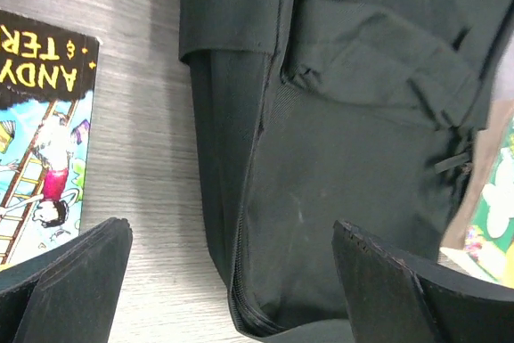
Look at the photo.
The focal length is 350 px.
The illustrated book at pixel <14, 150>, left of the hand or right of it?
left

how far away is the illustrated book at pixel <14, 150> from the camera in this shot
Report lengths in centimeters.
about 17.3 centimeters

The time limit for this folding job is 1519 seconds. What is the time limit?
The time limit is 1519 seconds.

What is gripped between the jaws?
Nothing; the jaws are open.

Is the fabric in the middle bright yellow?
No, the fabric is dark gray or black.

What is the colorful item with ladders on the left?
It is a book with an illustrated cover.

